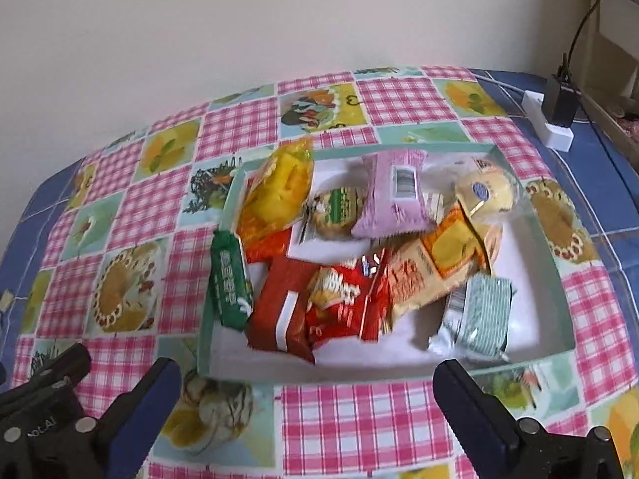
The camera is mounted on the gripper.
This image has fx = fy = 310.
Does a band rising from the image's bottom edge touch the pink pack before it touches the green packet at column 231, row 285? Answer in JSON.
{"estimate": "no"}

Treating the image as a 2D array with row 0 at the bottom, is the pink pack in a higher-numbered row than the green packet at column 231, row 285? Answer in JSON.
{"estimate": "yes"}

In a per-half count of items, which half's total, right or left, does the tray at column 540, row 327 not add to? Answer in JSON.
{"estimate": "left"}

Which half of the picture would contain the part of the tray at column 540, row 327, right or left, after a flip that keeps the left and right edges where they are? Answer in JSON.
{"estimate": "right"}

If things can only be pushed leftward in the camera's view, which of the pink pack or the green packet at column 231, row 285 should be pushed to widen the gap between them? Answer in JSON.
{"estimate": "the green packet"}

